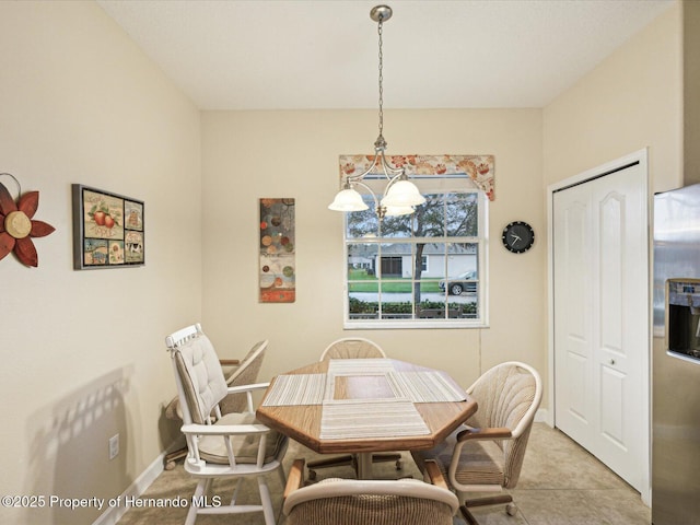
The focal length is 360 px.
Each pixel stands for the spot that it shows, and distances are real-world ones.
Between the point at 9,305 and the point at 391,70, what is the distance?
2542mm

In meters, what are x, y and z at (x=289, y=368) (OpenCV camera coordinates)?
(-0.54, 0.94, 3.25)

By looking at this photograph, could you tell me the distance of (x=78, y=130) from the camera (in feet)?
5.85

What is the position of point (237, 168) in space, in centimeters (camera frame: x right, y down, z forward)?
(-101, -84, 327)

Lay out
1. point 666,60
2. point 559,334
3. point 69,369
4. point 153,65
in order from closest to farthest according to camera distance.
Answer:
point 69,369
point 666,60
point 153,65
point 559,334

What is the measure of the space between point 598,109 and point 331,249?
2266 millimetres

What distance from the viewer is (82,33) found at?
5.97ft

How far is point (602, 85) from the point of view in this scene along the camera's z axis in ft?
8.32

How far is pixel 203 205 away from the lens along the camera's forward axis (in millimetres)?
3271

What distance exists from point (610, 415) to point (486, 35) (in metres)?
2.62

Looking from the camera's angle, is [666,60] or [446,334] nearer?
[666,60]

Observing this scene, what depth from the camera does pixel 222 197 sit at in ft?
10.7

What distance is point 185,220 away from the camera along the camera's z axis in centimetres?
297

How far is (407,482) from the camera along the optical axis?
1.00 meters

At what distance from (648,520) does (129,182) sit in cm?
357

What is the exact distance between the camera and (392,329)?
3.27 metres

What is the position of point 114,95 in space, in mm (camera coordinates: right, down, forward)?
(-1342, -950, 2068)

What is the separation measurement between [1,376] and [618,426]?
3330 mm

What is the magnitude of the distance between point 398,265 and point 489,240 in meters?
0.84

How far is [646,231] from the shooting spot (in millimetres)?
2152

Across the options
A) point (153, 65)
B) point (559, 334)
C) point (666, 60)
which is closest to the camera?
point (666, 60)

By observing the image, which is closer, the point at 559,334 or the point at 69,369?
the point at 69,369
